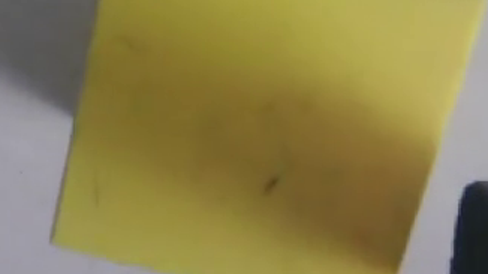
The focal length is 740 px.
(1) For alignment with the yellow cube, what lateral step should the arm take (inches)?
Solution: Right 0.7in.
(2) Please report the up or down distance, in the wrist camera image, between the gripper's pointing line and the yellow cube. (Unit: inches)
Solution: Up 1.0in.
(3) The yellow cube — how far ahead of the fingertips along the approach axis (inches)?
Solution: 0.4in.
